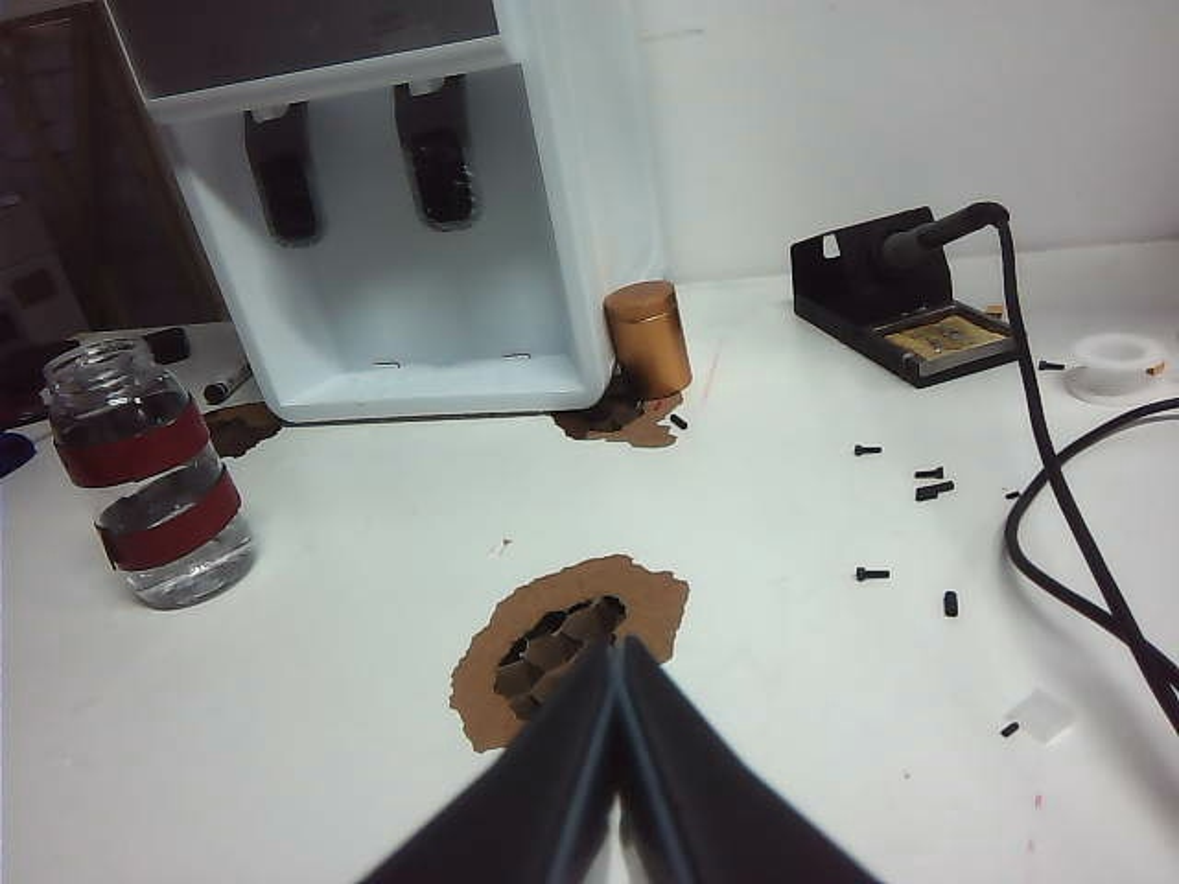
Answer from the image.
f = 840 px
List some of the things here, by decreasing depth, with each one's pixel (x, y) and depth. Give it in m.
- brown cardboard piece: [234, 431], 0.622 m
- white plastic box: [385, 315], 0.597 m
- copper cylinder: [643, 321], 0.534 m
- brown cardboard piece: [642, 424], 0.529 m
- white tape roll: [1113, 369], 0.452 m
- clear glass jar: [170, 522], 0.408 m
- brown cardboard piece: [536, 634], 0.369 m
- clear plastic piece: [1043, 717], 0.288 m

